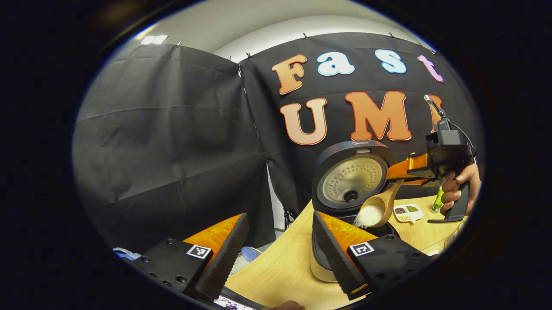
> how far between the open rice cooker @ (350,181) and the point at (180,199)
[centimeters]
66.5
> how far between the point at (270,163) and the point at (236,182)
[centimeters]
36.9
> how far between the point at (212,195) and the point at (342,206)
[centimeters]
61.1
